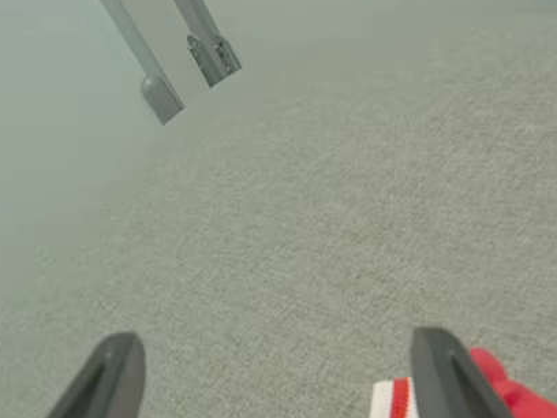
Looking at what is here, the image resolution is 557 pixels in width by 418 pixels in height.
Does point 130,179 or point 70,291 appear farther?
point 130,179

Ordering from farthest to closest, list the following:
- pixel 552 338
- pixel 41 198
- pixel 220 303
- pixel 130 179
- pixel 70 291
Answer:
pixel 41 198, pixel 130 179, pixel 70 291, pixel 220 303, pixel 552 338

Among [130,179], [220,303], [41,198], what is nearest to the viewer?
[220,303]

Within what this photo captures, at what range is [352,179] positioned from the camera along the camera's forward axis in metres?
0.335

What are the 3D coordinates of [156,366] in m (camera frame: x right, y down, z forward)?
(-0.055, 0.070, 0.292)

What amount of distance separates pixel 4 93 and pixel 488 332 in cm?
86.2

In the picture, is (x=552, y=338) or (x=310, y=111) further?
(x=310, y=111)

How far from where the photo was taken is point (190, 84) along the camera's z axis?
110.3cm

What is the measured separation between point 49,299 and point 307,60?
0.819 ft

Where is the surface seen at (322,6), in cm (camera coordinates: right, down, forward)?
(5.3, -25.9, 91.5)

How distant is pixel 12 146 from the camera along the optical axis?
952 millimetres

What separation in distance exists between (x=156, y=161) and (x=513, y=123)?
0.842 feet

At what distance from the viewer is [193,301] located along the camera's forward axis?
0.317 m

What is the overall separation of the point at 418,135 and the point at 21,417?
239 millimetres

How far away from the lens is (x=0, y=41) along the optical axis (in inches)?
36.22

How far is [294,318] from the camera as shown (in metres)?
0.272

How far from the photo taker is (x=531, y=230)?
252 millimetres

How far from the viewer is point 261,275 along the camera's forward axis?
1.010 ft

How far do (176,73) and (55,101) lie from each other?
0.199m

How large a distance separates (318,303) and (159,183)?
209mm

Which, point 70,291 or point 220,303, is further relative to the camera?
point 70,291

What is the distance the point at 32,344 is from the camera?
36.4 centimetres

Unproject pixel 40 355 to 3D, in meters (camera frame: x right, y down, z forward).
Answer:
(-0.130, 0.079, 0.351)
